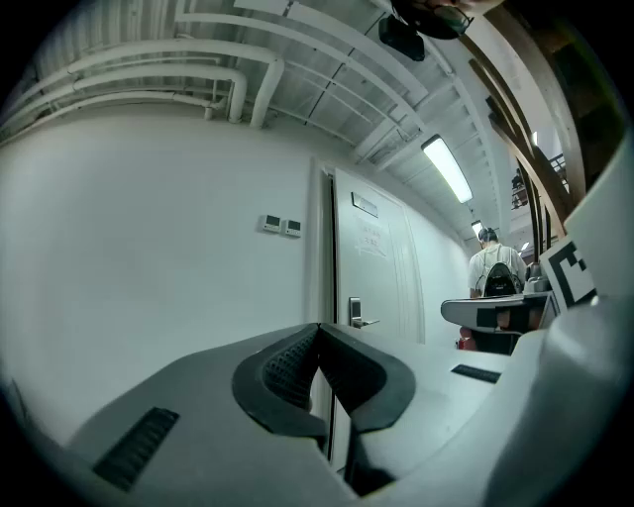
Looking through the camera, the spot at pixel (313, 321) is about 694 mm away.
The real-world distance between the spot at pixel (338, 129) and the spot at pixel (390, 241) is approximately 1234 mm.
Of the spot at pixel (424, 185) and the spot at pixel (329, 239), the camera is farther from the spot at pixel (424, 185).
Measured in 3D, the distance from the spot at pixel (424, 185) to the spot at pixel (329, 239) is 2205 mm.
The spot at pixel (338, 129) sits 1266 mm from the camera.
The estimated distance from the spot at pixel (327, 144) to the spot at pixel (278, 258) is 1214 mm.
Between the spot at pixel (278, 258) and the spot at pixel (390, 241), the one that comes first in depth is the spot at pixel (278, 258).
